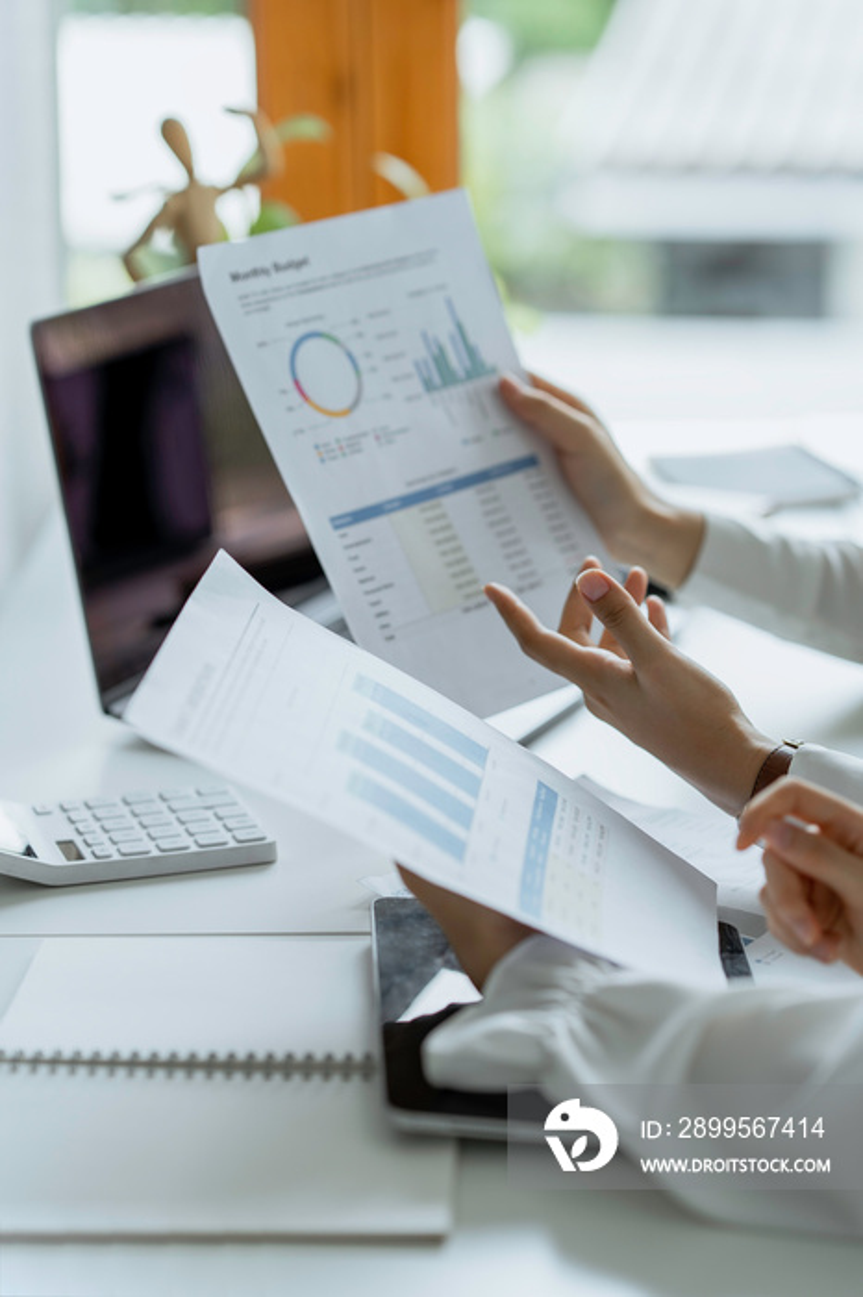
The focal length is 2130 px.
1. I'd like the distance from the camera to the laptop located at <173, 480>. In inches, please.
54.0 in
2. Report the depth value at the paper document located at <415, 775>. In inches, please.
35.5 in
3. Need depth of point <352, 571> from the camera. In inches, please.
45.7 in
4. How far is it from the laptop located at <173, 480> over to the paper document located at <415, 775>? In inches, please.
20.5 in
5. How far is point <193, 636> from where the picture was taken? In inches, please.
35.4 in
6. Give the depth of point <126, 666> relative to the camera. In inches, please.
50.7 in
